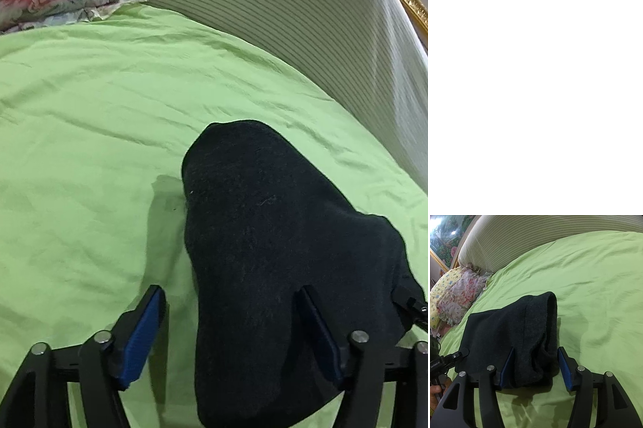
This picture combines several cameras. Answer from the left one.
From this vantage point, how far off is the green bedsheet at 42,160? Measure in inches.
~5.1 inches.
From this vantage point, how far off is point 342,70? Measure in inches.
~14.6 inches.
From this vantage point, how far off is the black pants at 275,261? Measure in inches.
~4.1 inches.
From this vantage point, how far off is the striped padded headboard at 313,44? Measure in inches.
~13.7 inches.
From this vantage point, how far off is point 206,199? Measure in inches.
~4.4 inches.
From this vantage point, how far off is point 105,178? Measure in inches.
~5.9 inches.
